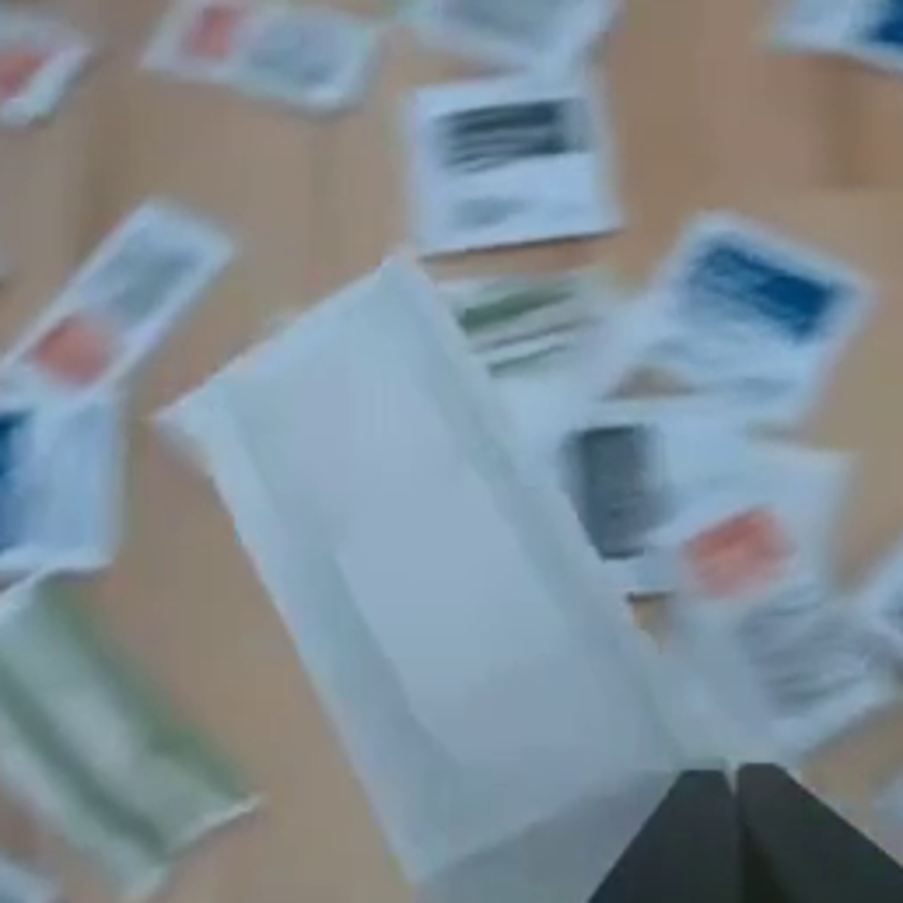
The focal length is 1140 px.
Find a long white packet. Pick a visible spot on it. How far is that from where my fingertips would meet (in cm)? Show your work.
Where the fingertips would meet: pixel (733, 814), depth ≈ 10.9 cm
Long white packet: pixel (474, 649), depth ≈ 11.7 cm
Ahead = object depth - fingertip depth = 11.7 - 10.9 = 0.8 cm
Right of the fingertips ≈ -2.6 cm
Down from the fingertips ≈ -1.6 cm
Straight-line distance = sqrt(ahead^2 + right^2 + down^2) = sqrt(0.8^2 + (-2.6)^2 + (-1.6)^2) = 3.2 cm
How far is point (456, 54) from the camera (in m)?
0.322
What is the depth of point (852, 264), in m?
0.299
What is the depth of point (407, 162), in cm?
31.1
